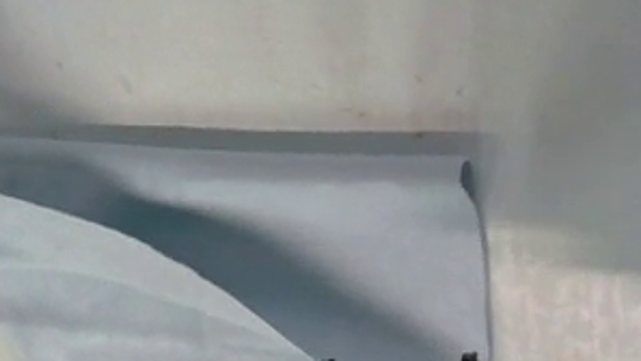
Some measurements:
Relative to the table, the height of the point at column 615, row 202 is 0.0 centimetres.
